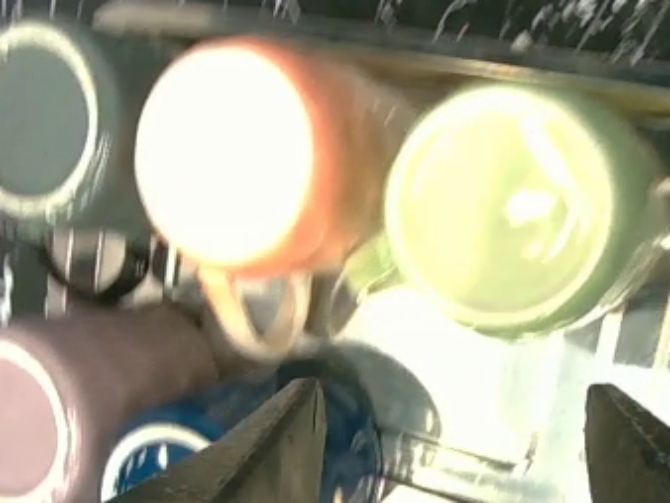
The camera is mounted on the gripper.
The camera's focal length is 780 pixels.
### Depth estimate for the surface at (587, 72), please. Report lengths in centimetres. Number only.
29.3

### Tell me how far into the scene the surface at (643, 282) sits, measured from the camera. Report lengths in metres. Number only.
0.291

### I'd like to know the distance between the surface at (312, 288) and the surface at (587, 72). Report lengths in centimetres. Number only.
15.4

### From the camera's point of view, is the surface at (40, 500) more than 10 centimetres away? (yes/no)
yes

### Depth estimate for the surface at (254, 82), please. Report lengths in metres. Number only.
0.268

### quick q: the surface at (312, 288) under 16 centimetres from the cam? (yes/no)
no

